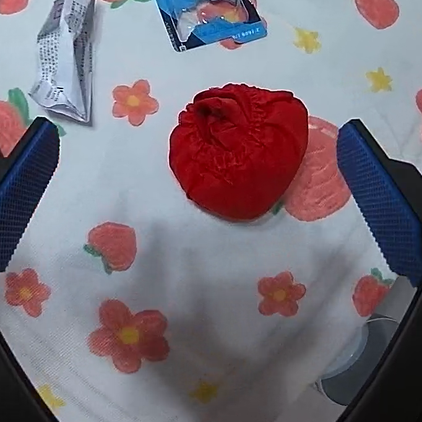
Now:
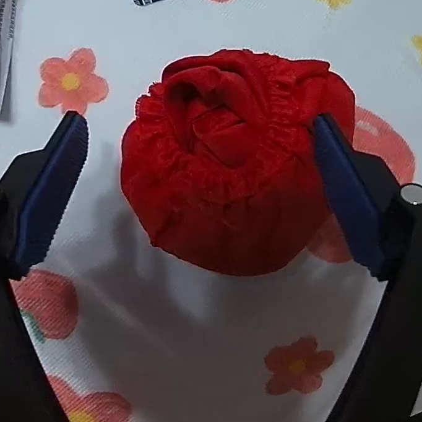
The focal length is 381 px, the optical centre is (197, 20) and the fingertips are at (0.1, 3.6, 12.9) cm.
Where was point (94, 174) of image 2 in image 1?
[152, 158]
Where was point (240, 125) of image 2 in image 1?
[234, 127]
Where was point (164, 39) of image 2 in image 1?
[195, 73]
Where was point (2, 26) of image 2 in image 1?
[84, 63]
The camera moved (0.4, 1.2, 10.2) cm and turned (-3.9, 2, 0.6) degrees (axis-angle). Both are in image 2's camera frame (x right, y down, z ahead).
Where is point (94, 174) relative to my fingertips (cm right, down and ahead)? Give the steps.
Match in image 1: (152, 158)
Lens distortion: too large to triangulate
Depth by eye ≈ 15.3 cm
Right of the camera ≈ -4.5 cm
Down from the camera ≈ 6.7 cm
From the fingertips = (right, down, depth) - fingertips = (-4.5, 6.7, 15.3) - (0.1, 3.6, 12.9) = (-4.6, 3.1, 2.4) cm
Between the fingers? no
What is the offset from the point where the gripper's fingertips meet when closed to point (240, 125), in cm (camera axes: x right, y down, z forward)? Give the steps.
Match in image 1: (234, 127)
Lens distortion: too large to triangulate
Depth by eye ≈ 10.9 cm
Right of the camera = (x - centre x) · depth / focal length = (240 - 197) · 10.9 / 381 = 1.2 cm
Down from the camera = (y - centre y) · depth / focal length = (125 - 20) · 10.9 / 381 = 3.0 cm
From the fingertips = (right, down, depth) - fingertips = (1.2, 3.0, 10.9) - (0.1, 3.6, 12.9) = (1.1, -0.6, -2.0) cm
Between the fingers? maybe
